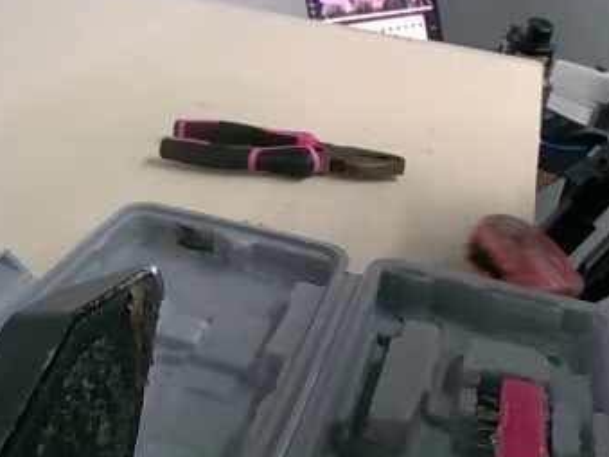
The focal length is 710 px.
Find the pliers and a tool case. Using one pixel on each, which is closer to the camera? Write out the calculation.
Pliers: at (203, 143), depth ~ 43.7 cm
Tool case: at (291, 358), depth ~ 26.6 cm
Comparison: 26.6 < 43.7
Answer: tool case
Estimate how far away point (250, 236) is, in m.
0.336
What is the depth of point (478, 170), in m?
0.465
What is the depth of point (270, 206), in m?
0.390
